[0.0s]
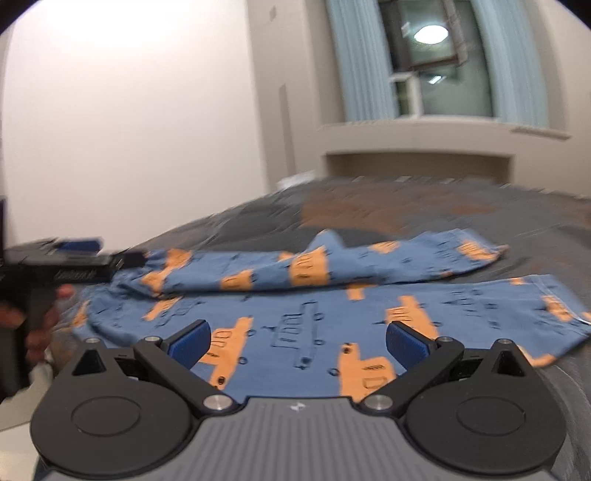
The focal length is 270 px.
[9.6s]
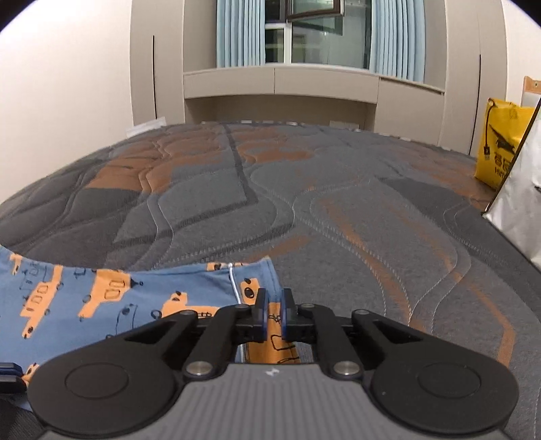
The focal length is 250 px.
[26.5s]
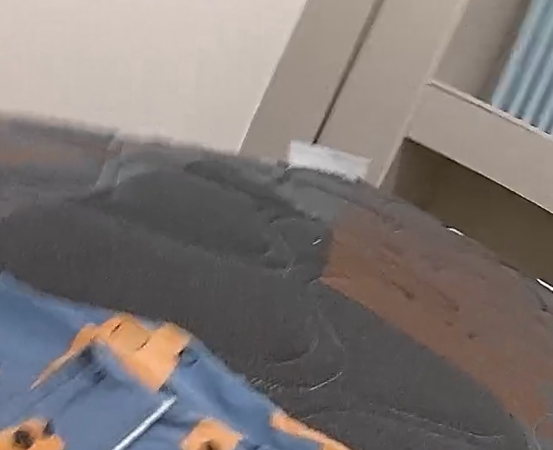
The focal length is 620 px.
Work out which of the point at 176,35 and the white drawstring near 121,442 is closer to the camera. The white drawstring near 121,442.
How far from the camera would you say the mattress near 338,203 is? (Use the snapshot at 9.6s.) About 0.37 metres.
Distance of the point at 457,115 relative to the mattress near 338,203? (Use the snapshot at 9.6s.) About 1.59 metres.
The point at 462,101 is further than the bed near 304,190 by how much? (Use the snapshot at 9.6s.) About 0.72 metres.
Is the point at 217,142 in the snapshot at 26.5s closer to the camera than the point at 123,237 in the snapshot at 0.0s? No.
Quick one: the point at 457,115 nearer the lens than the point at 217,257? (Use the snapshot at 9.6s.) No.
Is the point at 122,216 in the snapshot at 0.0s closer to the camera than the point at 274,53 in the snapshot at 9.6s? Yes.
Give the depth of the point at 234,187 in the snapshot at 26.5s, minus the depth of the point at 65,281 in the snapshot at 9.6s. 0.55 metres.
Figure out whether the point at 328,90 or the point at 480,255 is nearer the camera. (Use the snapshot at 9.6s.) The point at 480,255.
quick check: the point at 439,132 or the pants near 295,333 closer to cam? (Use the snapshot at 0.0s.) The pants near 295,333.
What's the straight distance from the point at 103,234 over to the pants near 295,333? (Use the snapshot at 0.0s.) About 1.43 metres.
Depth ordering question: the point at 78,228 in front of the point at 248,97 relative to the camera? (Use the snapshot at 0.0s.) Yes.
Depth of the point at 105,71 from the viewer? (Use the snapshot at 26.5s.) About 1.66 metres.
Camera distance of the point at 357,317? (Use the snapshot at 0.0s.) About 0.27 metres.
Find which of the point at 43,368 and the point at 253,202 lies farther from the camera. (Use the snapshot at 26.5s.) The point at 253,202.
